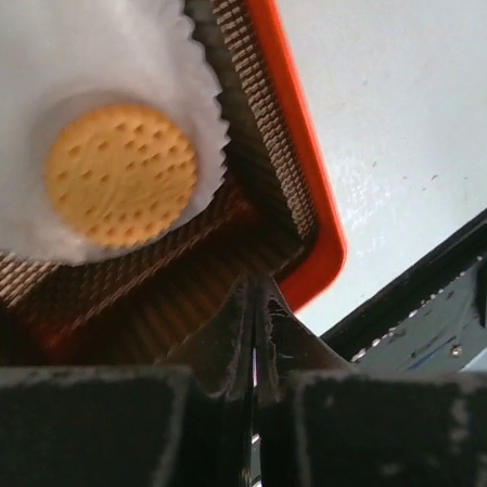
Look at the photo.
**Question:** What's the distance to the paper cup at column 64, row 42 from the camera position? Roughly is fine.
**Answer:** 128 mm.

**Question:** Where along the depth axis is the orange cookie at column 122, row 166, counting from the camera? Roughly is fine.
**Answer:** 147 mm.

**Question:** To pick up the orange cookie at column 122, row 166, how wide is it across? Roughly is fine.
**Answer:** 46 mm.

